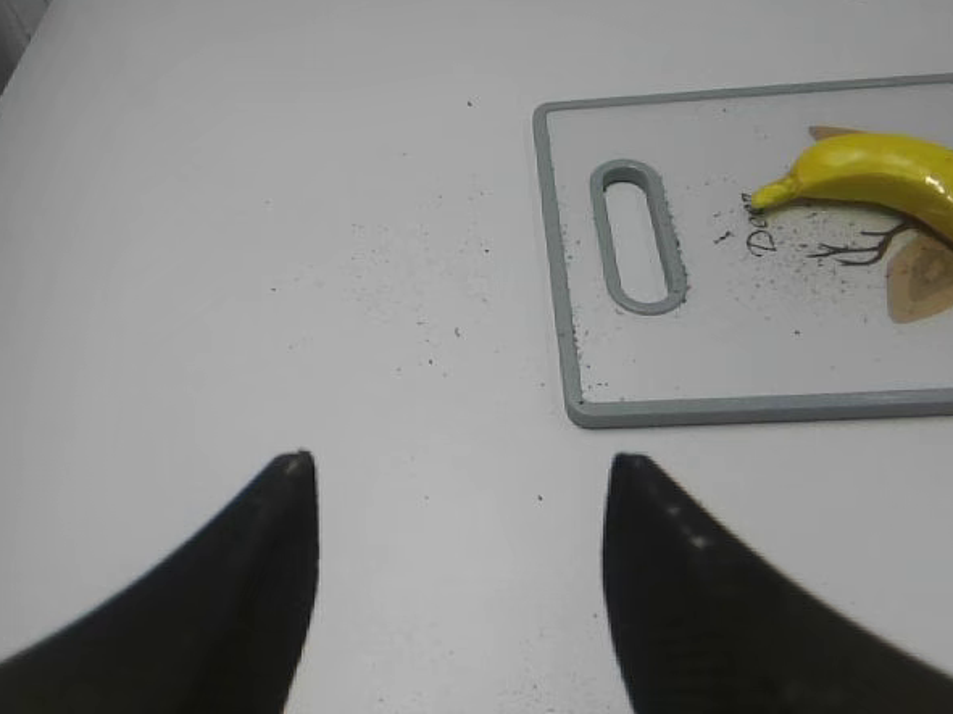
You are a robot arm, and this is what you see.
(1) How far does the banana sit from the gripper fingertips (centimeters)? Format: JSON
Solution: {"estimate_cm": 38.2}
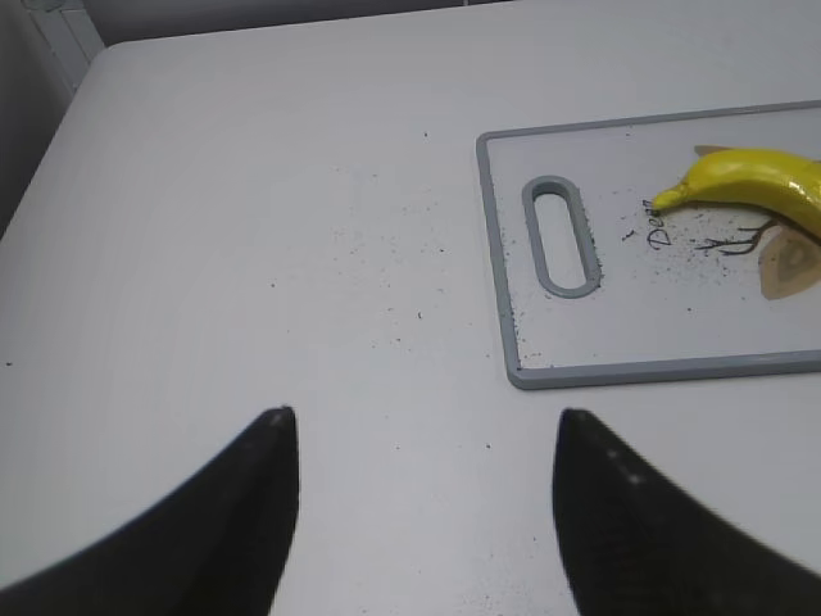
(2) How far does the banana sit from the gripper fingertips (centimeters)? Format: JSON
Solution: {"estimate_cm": 38.1}
